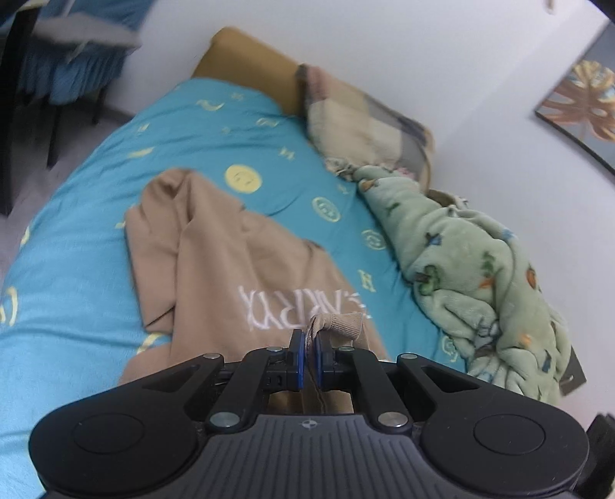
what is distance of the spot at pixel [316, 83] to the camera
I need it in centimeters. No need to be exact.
~80 centimeters
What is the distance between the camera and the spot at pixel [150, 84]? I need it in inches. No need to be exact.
~33 inches
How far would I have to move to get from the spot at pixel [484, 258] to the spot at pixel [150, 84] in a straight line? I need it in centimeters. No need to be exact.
~127 centimeters
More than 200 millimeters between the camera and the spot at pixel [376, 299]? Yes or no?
yes
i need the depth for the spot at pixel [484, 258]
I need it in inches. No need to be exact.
~22 inches
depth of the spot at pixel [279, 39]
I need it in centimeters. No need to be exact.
~81 centimeters
